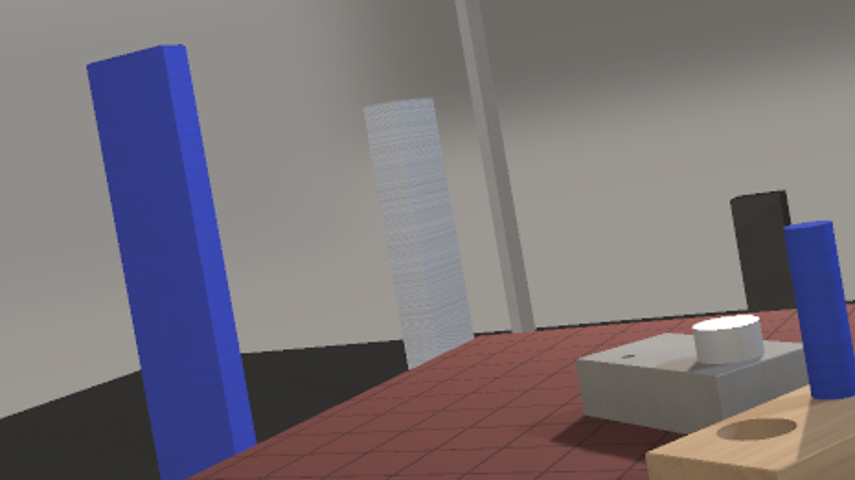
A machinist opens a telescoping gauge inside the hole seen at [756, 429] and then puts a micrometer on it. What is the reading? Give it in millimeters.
26 mm
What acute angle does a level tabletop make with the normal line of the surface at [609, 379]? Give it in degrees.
0 deg
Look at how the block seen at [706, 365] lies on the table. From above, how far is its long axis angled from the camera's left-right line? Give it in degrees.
62 deg
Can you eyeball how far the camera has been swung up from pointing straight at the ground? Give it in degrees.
86 deg
